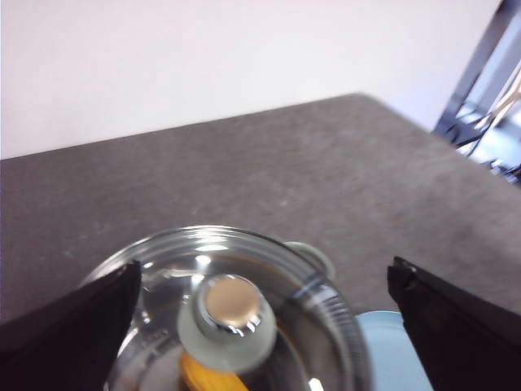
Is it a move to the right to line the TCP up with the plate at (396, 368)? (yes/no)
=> Yes
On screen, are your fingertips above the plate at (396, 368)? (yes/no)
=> Yes
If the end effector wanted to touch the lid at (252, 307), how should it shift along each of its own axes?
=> 1.0 cm to the left, 9.4 cm down and 10.3 cm forward
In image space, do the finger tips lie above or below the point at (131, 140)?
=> Below
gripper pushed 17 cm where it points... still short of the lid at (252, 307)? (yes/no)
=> No
